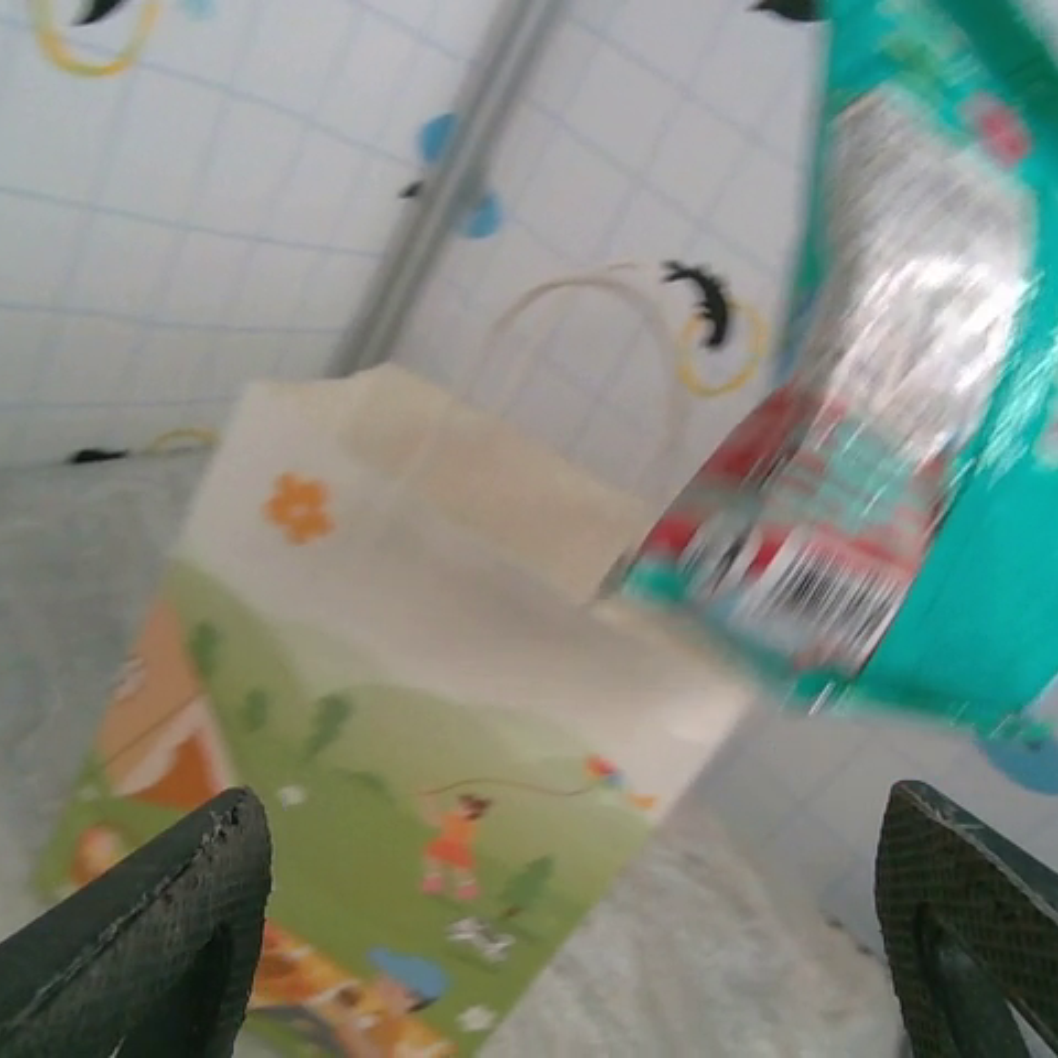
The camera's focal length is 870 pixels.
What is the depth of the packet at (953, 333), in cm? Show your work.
Actual size ≈ 14.3 cm
Opposite edges: (822, 709), (1053, 52)
Apparent size = √((1053 - 822)² + (709 - 52)²) = 696 px
Distance from the camera = focal length × actual size / apparent size = 870 × 14.3 / 696 = 17.9 cm
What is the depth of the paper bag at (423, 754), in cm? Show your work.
Actual size ≈ 20.0 cm
Opposite edges: (157, 600), (619, 868)
Apparent size = √((619 - 157)² + (868 - 600)²) = 534 px
Distance from the camera = focal length × actual size / apparent size = 870 × 20.0 / 534 = 32.6 cm
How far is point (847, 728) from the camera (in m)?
0.71
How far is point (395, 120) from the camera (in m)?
0.70
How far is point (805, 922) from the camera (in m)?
0.66
